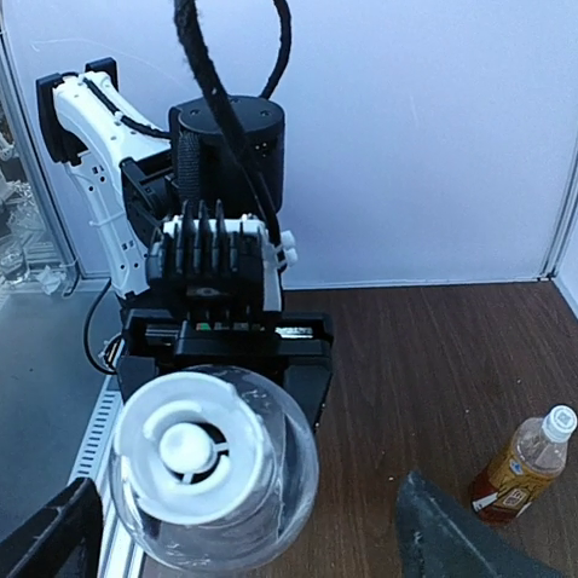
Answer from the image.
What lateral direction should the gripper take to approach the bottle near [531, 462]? right
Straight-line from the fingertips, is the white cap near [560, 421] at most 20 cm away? no
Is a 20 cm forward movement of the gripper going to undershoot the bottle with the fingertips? no
